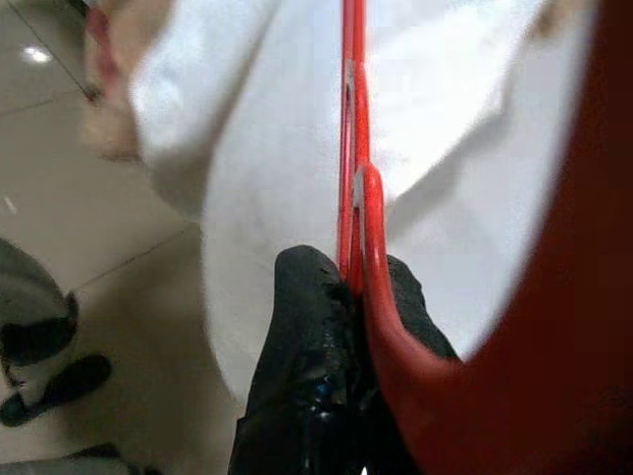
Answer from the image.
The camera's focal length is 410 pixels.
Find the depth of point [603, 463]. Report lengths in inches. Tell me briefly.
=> Its depth is about 1.9 in.
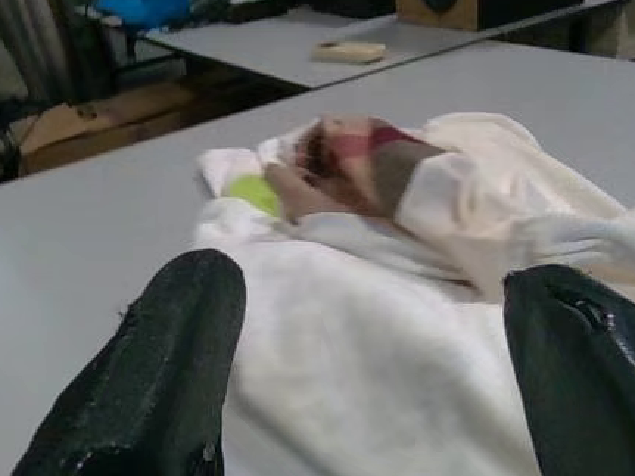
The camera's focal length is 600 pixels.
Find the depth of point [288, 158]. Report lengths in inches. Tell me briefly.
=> Its depth is about 15.8 in.
